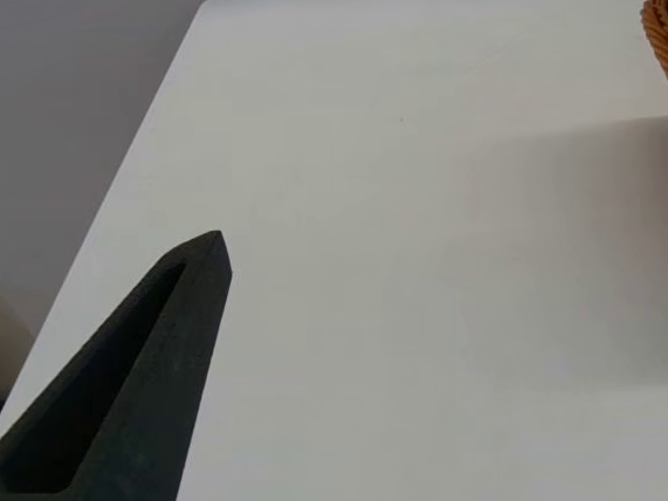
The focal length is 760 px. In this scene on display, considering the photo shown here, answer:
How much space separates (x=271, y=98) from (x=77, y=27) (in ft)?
0.805

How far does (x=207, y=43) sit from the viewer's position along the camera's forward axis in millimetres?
644

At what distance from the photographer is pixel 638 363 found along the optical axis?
33.5 centimetres

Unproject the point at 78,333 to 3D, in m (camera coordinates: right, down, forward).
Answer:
(-0.130, 0.044, 0.422)

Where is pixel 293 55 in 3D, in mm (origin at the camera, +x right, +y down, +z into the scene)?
(-28, -151, 609)

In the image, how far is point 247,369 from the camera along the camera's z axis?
1.250 ft

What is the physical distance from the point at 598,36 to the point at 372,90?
0.179 metres

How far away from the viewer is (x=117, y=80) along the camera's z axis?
2.454 ft

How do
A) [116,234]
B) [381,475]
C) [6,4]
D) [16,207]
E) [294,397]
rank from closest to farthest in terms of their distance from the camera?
1. [381,475]
2. [294,397]
3. [116,234]
4. [6,4]
5. [16,207]

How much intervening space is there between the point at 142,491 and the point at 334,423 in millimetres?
266

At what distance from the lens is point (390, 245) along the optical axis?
42.7cm

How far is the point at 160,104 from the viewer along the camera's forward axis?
0.585m

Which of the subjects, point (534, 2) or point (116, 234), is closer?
point (116, 234)

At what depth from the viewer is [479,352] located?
1.178ft

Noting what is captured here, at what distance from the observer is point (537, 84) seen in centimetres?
52.2

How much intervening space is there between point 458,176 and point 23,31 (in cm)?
45.0

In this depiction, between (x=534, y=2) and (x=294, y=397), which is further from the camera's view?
(x=534, y=2)

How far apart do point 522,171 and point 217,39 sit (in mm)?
310

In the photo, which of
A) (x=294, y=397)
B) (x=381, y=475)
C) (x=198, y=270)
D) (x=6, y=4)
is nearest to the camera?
(x=198, y=270)

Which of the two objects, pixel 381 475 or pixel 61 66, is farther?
pixel 61 66

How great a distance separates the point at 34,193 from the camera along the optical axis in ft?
2.746

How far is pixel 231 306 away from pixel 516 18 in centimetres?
34.7

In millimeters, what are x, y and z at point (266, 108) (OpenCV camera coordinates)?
(-45, -100, 556)
